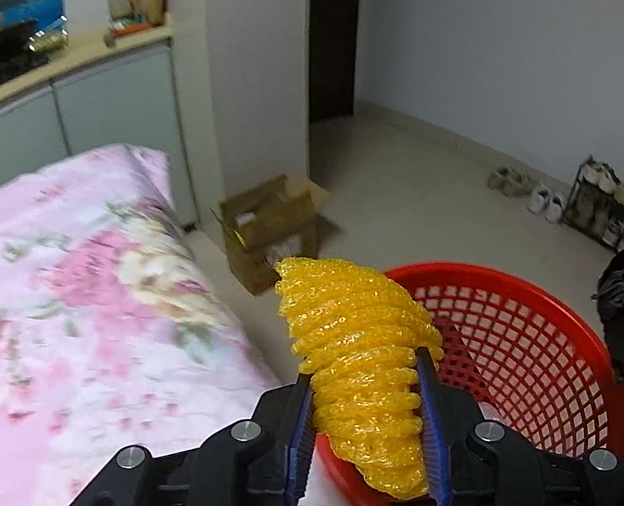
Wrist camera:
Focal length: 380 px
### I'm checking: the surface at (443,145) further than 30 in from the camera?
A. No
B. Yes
B

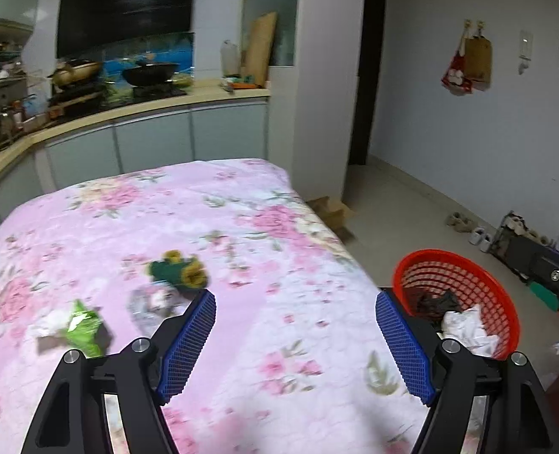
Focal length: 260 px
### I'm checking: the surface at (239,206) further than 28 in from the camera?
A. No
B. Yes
A

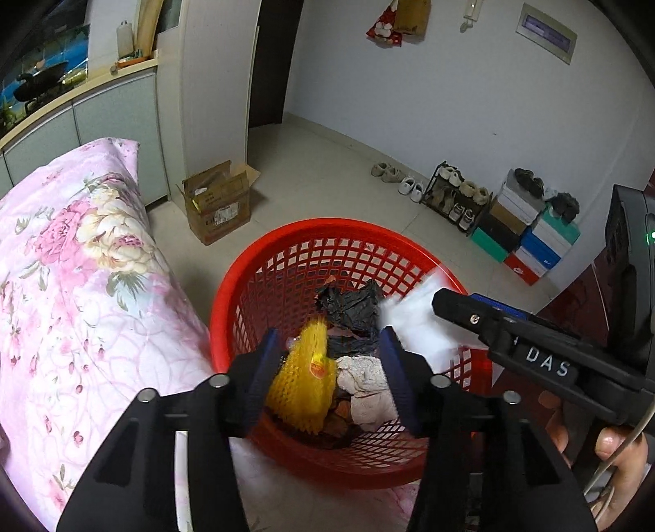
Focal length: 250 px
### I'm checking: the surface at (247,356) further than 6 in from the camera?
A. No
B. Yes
A

